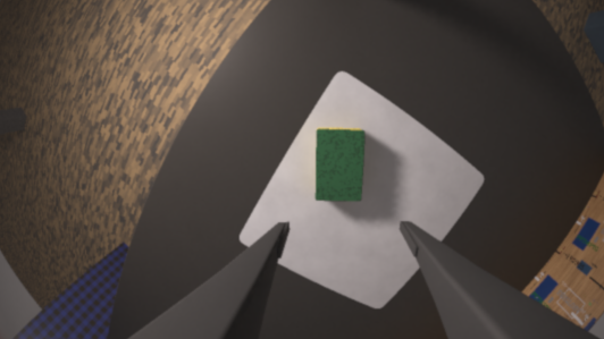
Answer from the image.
Compute the depth of the sponge at (340, 163) in camera coordinates. Answer in meters. Reply in plain English.

Roughly 0.385 m from the viewpoint.

depth from camera for pixel (153, 149)
Answer in meters. Reply in plain English.

1.200 m, roughly.

Between pixel (367, 323) and pixel (40, 220), what's closest to the camera? Reply in plain English.

Pixel (367, 323), by the look of it.

